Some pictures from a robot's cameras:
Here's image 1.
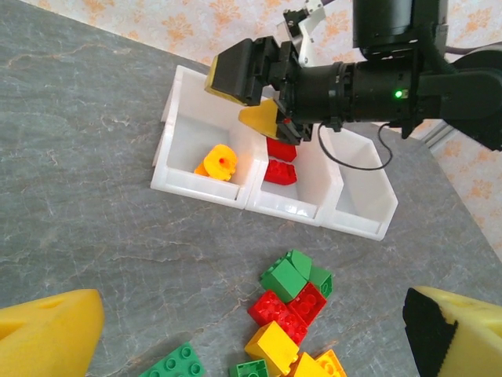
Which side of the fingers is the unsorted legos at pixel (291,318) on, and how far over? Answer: Right: 1.8 in.
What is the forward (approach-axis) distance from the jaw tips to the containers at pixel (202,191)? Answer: 10.5 in.
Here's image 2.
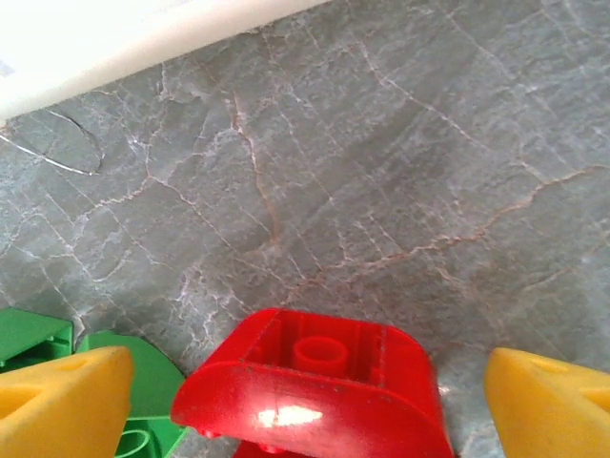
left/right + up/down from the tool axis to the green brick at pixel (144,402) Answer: Left: 1.8 in and down: 0.6 in.
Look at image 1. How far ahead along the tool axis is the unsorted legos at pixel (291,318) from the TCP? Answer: 7.1 in.
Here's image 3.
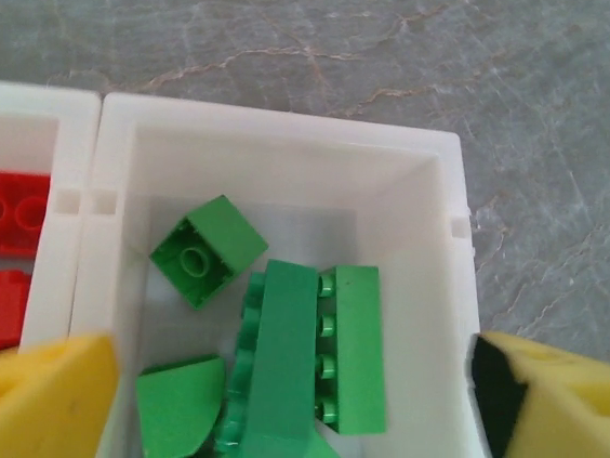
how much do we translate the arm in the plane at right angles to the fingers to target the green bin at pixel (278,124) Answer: Left: 0.1 in and up: 1.3 in.
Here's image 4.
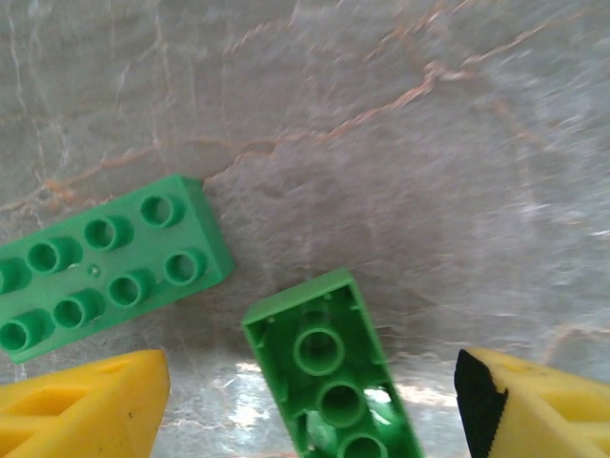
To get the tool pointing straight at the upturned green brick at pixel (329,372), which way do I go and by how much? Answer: Right: 0.3 in and down: 0.3 in.
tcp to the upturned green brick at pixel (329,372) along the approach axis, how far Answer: 0.3 in.
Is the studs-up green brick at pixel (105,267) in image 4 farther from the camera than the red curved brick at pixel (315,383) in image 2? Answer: Yes.
